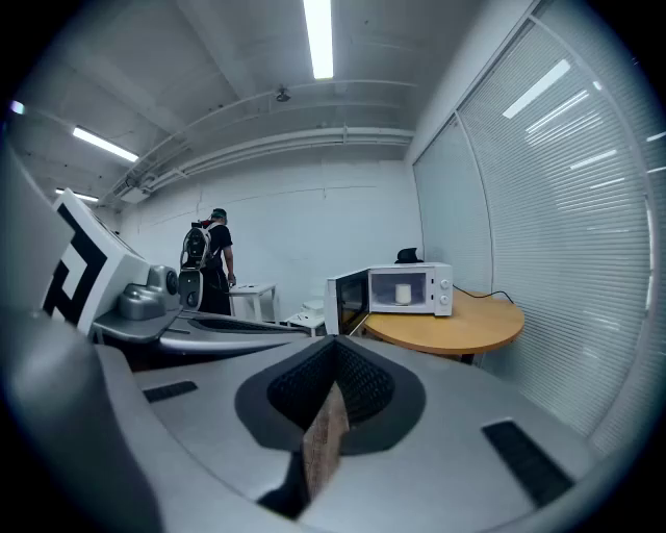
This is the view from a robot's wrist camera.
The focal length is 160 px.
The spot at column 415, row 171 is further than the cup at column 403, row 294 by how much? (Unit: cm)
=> 127 centimetres
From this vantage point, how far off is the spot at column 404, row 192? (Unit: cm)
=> 237 centimetres
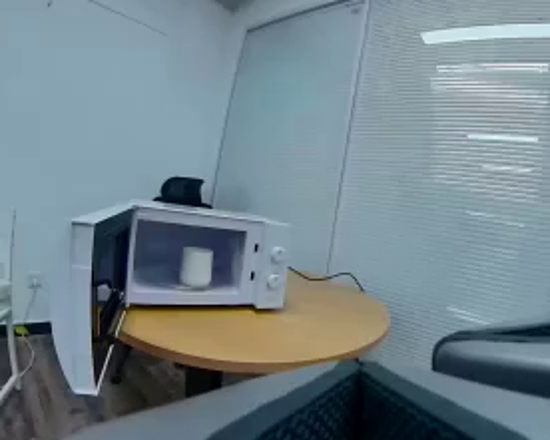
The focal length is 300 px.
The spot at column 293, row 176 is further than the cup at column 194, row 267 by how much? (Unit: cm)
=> 99 centimetres
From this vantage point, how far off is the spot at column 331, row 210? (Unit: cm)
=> 161 centimetres
